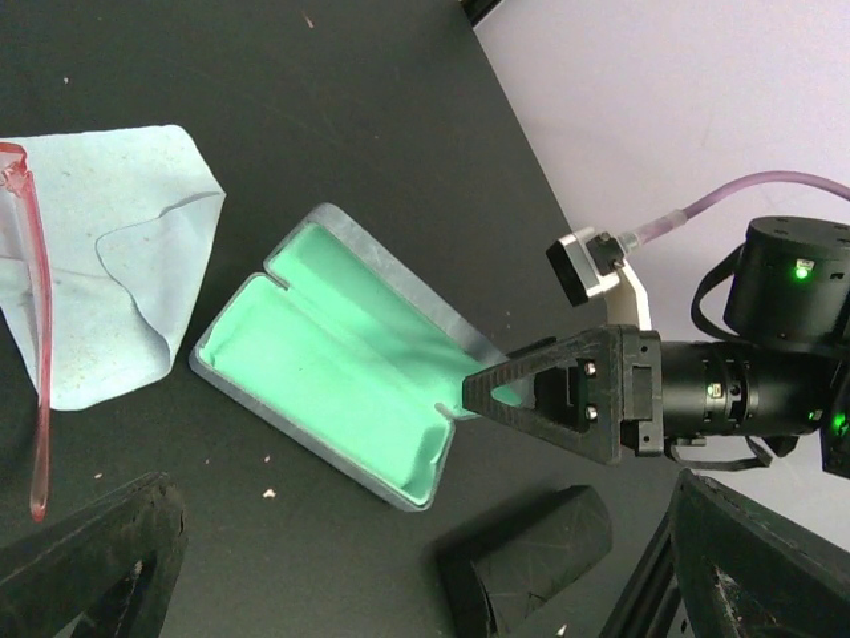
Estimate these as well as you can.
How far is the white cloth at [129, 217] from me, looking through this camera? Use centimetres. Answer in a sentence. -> The camera is 27.1 cm from the white cloth at [129, 217].
